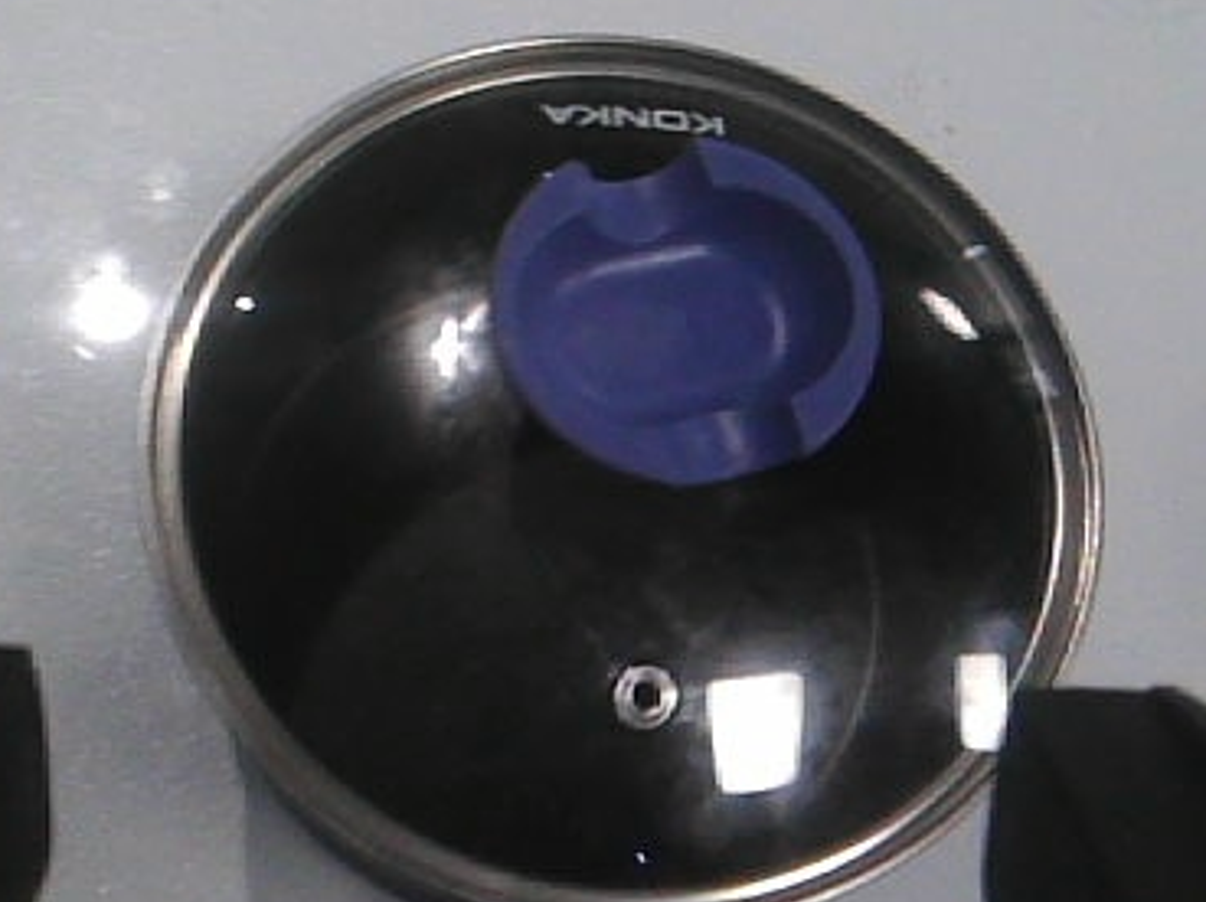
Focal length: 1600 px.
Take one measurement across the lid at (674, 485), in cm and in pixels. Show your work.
Physical span: about 17.3 cm
Opposite edges: (155, 485), (1096, 485)
Apparent span = 1096 - 155 = 941 px
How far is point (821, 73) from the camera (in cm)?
44.7
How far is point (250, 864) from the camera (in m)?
0.341
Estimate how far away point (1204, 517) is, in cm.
40.0
